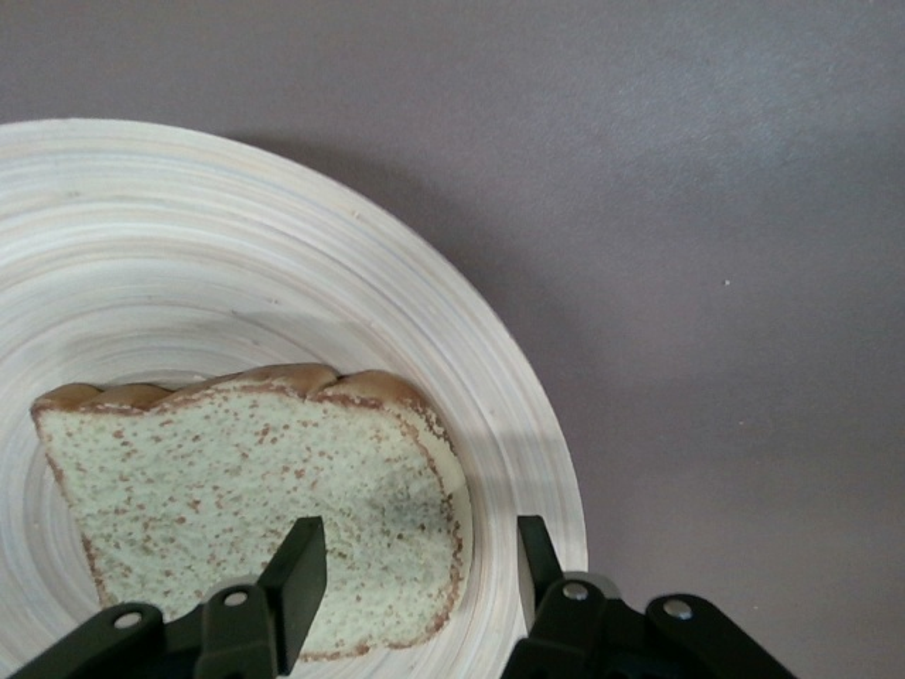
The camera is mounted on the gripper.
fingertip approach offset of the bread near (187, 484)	1.8 cm
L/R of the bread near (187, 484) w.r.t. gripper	Left
